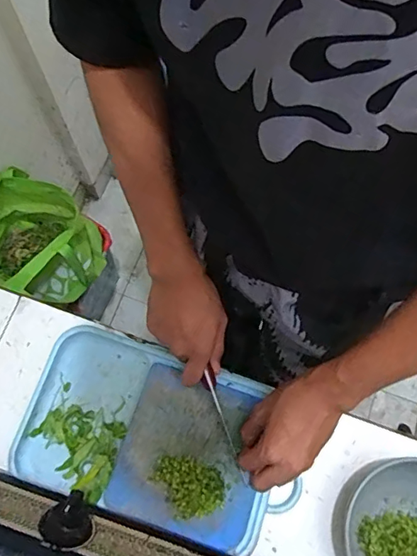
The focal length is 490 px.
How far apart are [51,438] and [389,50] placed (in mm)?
568

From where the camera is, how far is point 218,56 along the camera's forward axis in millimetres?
300

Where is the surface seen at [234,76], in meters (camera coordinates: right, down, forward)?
(0.016, -0.126, 0.300)

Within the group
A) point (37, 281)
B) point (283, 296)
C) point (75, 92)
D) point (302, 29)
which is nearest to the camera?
point (302, 29)

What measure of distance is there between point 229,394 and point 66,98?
82.6 cm

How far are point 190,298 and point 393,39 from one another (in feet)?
1.207

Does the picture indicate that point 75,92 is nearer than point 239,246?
No

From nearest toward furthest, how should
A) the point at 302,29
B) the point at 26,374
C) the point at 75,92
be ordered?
the point at 302,29, the point at 26,374, the point at 75,92

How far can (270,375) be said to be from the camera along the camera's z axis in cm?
80.6

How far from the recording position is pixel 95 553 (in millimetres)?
511

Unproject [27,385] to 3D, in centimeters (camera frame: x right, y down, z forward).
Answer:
(-23.3, 13.8, 64.3)

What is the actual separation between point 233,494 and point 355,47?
1.684ft

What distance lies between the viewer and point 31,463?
0.601m

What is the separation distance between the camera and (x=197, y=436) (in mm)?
604

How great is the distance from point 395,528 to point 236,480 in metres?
0.188

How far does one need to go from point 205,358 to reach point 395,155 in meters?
0.344

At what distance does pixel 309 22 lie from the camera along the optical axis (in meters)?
0.220

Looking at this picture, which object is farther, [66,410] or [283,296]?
[66,410]

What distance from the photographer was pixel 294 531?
60.3 centimetres

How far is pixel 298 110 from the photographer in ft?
0.877

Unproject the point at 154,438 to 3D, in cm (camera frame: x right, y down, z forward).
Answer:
(-6.5, 19.0, 60.3)

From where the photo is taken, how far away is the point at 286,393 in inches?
20.94

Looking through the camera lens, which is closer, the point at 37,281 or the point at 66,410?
the point at 66,410
